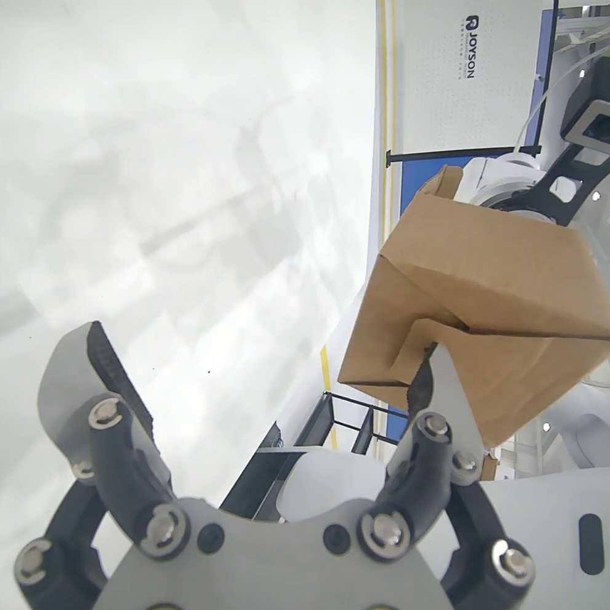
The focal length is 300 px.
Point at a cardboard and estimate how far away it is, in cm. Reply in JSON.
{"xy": [513, 292], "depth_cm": 9.4}
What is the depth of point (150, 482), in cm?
6.9
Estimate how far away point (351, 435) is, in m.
2.819
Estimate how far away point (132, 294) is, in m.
0.205
